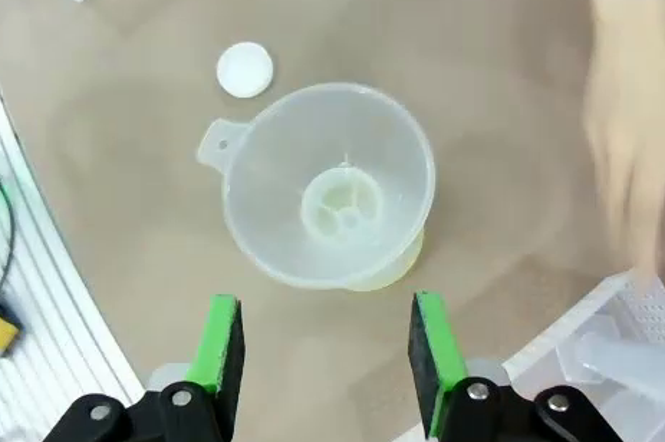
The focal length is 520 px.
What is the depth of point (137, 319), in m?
0.473
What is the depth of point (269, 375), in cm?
44.3
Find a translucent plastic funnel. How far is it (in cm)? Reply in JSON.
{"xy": [328, 185], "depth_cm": 29.0}
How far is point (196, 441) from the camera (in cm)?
8.6
